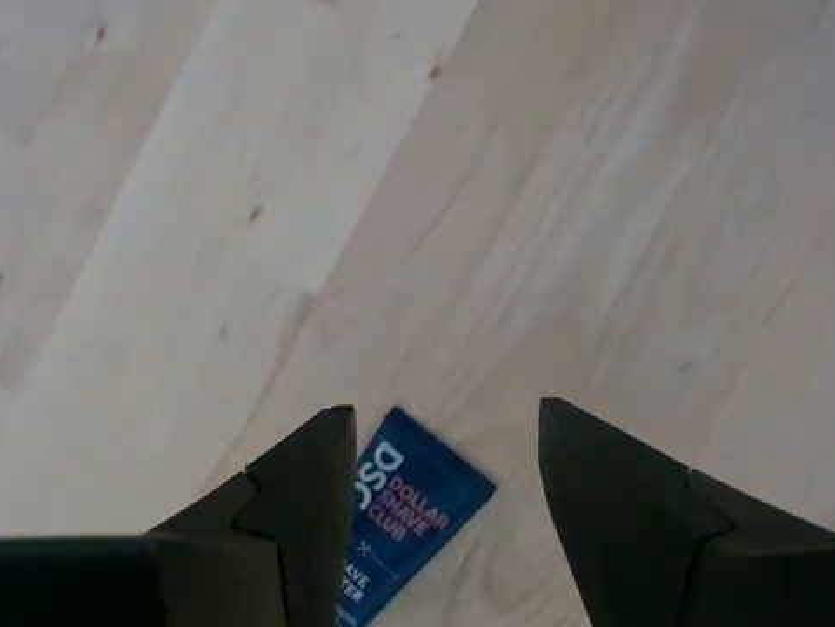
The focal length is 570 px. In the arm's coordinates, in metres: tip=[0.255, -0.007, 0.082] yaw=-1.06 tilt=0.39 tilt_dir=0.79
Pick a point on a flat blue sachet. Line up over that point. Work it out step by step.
Flat blue sachet: pixel (414, 505)
Spot straight below the gripper: (448, 378)
Offset right in the picture ≈ -0.012 m
Offset up in the picture ≈ -0.045 m
Picture right, in the arm's axes = (cos(yaw), sin(yaw)) = (cos(-1.06), sin(-1.06)) = (0.489, -0.872)
Picture up, in the arm's axes = (-sin(yaw), cos(yaw)) = (0.872, 0.489)
Move = offset right × picture right + offset up × picture up = -0.012 × (0.489, -0.872) + (-0.045) × (0.872, 0.489) = (-0.045, -0.012) m
Goal = tip + move = (0.255, -0.007) + (-0.045, -0.012) = (0.210, -0.019) m
Length of the move = √((-0.045)² + (-0.012)²) = 0.047 m
Lined up to begin with (within 0.02 m)? 0.047 ≥ 0.02, so no
